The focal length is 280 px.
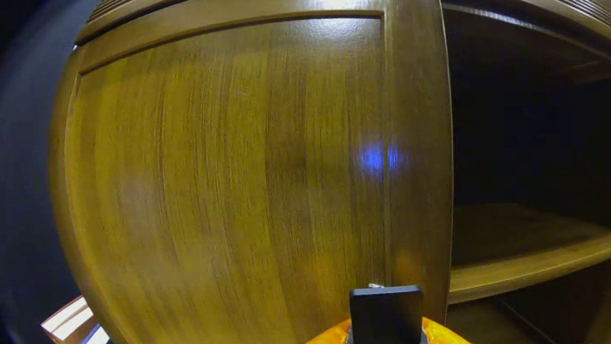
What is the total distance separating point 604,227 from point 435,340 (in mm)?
263

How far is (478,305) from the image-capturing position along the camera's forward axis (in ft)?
1.37

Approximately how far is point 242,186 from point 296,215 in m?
0.03

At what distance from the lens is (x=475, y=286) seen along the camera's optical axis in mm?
125

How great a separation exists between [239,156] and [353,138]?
0.180 ft

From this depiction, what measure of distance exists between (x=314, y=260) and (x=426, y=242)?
58mm

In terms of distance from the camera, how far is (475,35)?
159 millimetres

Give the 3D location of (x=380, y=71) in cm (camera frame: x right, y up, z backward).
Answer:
(3.2, 5.4, -11.9)

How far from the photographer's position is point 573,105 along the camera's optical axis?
0.21 metres

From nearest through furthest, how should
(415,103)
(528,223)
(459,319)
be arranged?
(415,103) < (528,223) < (459,319)

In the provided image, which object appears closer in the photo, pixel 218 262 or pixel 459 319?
pixel 218 262

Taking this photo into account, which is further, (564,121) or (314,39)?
(564,121)

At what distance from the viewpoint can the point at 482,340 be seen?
0.31 m

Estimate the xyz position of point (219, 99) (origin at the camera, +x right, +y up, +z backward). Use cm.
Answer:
(-4.4, 4.0, -12.8)

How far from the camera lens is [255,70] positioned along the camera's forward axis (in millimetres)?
124

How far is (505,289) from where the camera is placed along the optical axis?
0.402 ft

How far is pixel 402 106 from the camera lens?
0.386ft

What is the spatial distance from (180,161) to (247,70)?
0.197 ft

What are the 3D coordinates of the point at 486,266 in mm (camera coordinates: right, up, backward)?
(120, -73, -147)

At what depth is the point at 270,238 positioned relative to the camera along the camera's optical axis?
0.14 metres

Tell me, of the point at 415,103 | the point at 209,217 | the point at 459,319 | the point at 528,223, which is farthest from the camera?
the point at 459,319

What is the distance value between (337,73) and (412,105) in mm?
39

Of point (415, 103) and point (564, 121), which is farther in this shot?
point (564, 121)
